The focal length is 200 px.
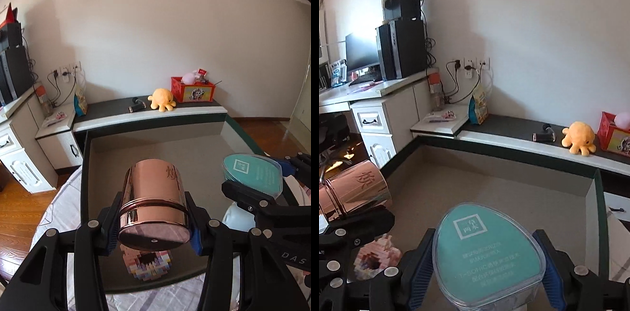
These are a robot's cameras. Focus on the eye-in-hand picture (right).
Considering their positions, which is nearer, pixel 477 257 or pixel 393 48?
pixel 477 257

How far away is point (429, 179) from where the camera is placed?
0.302 m

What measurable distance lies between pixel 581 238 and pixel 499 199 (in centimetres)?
12.0

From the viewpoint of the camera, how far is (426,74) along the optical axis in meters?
1.191

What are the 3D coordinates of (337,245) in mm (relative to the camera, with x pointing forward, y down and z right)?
(76, 43, -72)

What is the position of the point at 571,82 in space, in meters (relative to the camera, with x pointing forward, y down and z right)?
(1.013, -0.451, 0.559)

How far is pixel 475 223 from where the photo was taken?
10.7cm

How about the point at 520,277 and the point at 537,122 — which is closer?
the point at 520,277

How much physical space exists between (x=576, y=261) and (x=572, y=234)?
0.037 metres

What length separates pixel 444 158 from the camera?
31.3 cm

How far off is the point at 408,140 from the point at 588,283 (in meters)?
1.199

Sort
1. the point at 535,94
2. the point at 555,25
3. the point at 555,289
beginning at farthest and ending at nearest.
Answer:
1. the point at 535,94
2. the point at 555,25
3. the point at 555,289

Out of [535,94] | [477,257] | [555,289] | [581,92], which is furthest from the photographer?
[535,94]

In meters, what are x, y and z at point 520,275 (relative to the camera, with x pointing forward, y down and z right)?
(0.075, 0.053, 0.021)

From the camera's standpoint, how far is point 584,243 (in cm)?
19.2

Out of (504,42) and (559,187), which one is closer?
(559,187)

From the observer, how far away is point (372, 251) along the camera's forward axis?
170 millimetres

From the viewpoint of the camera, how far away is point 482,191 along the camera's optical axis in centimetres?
27.4

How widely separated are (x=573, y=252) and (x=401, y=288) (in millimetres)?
197

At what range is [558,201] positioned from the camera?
9.89 inches

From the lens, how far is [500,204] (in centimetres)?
25.3

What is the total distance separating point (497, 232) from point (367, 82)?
145.8cm

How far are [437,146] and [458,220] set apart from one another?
0.211m
